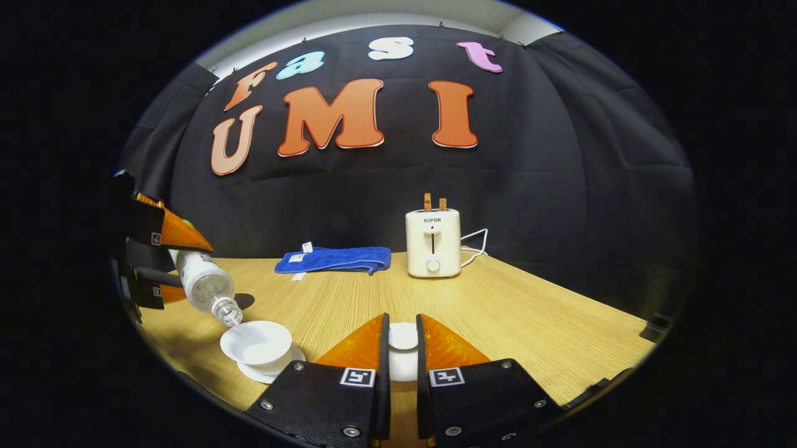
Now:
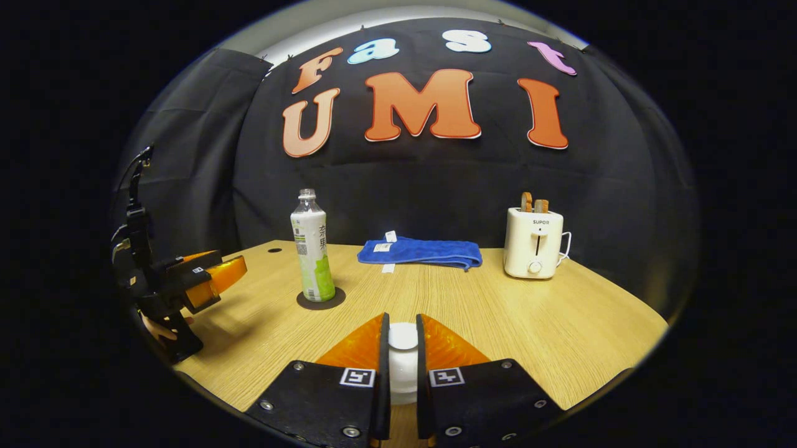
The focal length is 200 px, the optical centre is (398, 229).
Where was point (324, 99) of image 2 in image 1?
[248, 116]
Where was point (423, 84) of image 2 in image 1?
[334, 97]
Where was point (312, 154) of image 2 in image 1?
[234, 171]
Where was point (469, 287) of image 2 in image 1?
[368, 290]
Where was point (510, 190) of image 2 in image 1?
[418, 193]
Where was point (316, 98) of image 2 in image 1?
[241, 116]
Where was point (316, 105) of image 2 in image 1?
[241, 122]
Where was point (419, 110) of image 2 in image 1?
[327, 123]
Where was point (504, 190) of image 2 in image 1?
[412, 193]
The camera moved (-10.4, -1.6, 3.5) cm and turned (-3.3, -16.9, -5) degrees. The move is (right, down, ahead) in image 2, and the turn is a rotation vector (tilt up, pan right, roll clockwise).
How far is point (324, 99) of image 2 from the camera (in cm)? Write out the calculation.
In image 1: (248, 116)
Lens distortion: too large to triangulate
Estimated depth ≈ 58.6 cm
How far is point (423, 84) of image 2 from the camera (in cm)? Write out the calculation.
In image 1: (334, 97)
Lens distortion: too large to triangulate
Estimated depth ≈ 50.1 cm
